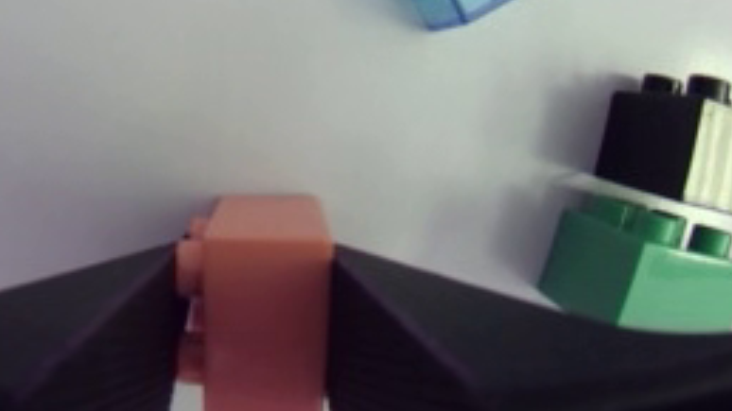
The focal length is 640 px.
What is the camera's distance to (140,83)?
113mm

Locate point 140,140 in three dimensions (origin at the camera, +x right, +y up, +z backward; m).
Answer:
(-0.042, 0.012, -0.116)

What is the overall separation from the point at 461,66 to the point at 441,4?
19 millimetres

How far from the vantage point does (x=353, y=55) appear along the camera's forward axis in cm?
12.0

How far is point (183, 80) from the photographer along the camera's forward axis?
0.376 ft

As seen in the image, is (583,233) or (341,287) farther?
(583,233)

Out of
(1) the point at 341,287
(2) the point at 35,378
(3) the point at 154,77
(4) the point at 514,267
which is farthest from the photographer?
(4) the point at 514,267

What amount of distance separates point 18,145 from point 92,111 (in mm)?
17

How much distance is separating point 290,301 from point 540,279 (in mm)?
64

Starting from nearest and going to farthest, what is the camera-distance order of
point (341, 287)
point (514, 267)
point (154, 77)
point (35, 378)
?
point (35, 378), point (341, 287), point (154, 77), point (514, 267)

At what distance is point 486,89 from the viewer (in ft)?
0.41

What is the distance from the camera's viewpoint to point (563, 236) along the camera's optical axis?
5.17 inches

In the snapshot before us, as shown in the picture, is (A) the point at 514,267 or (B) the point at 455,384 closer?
(B) the point at 455,384

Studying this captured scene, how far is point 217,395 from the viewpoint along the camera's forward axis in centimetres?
9.9

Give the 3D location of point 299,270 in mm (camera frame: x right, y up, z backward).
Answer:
(-10, -10, -94)

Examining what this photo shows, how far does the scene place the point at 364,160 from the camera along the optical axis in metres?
0.12

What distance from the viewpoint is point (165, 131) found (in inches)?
4.57

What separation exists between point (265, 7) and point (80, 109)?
40 millimetres

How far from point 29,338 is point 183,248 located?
46 mm

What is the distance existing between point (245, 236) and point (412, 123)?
4.6 cm

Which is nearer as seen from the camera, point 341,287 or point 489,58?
point 341,287

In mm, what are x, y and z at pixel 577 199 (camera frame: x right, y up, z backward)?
(46, 0, -135)

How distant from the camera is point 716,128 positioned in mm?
104
